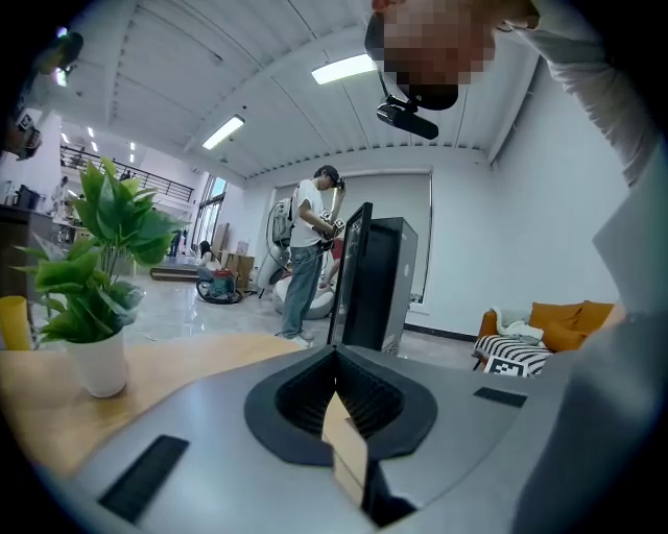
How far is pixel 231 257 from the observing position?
252.3 centimetres

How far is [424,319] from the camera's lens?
197.8 centimetres

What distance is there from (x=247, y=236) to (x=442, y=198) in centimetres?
395.8

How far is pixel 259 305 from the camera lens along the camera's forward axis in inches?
87.07

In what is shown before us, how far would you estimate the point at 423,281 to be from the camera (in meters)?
2.116

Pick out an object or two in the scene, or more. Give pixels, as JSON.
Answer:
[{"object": "flat tan-and-brown book", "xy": [349, 457]}]

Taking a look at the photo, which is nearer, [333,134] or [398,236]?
[398,236]

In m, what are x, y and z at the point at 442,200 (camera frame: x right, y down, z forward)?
(1.616, -1.008, 1.939)

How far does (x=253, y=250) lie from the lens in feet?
10.875

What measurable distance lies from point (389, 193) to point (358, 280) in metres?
2.283

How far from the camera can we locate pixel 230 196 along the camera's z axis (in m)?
4.034

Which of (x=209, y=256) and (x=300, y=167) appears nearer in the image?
(x=209, y=256)

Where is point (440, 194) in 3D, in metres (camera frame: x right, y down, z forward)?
(1.615, -1.111, 1.940)

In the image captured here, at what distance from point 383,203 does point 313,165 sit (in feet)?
5.337

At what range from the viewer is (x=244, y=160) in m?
2.833

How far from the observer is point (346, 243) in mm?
1069

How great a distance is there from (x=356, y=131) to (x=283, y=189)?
6.929 ft

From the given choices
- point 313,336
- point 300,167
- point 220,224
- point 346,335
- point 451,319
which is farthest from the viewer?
point 220,224
